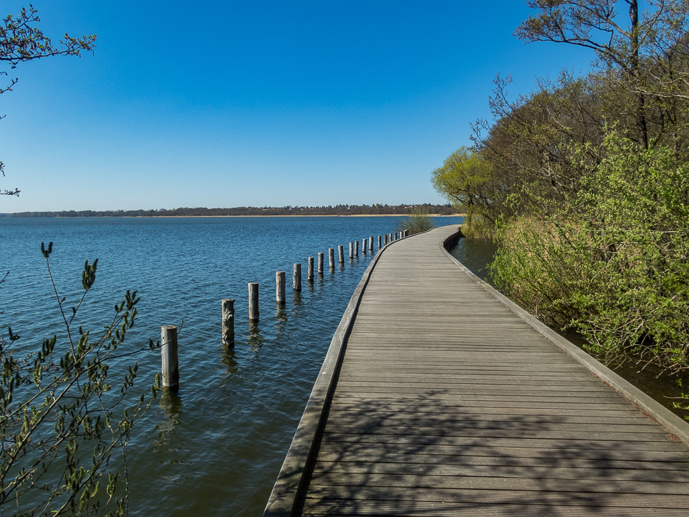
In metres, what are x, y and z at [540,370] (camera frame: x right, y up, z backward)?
(2.44, -1.39, -5.17)

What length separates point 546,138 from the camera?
385 inches

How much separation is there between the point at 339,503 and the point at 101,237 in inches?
2608

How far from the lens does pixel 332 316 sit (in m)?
12.1

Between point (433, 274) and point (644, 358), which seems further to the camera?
point (433, 274)

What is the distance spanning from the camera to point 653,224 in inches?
189

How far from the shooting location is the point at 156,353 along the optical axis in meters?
8.93

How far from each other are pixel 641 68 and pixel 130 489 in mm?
10999

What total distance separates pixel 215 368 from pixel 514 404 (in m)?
5.81

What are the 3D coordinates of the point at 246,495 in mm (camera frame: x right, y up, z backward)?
(-1075, -2592, -4547)

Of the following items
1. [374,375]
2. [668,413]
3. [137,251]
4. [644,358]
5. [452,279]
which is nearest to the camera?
[668,413]

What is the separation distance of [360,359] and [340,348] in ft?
1.12

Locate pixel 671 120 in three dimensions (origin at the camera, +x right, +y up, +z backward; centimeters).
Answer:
(635, 267, -805)

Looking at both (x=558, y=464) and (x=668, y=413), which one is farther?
(x=668, y=413)

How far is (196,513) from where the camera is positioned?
4.30m

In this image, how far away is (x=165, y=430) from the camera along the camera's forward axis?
19.5 feet

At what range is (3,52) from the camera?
9.89 ft

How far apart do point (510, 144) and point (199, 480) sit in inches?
685

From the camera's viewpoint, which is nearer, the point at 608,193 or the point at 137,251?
the point at 608,193

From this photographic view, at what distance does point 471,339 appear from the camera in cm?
641

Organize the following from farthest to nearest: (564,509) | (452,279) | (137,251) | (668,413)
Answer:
1. (137,251)
2. (452,279)
3. (668,413)
4. (564,509)

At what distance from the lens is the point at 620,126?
31.2 feet

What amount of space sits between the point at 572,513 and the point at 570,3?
1057 cm
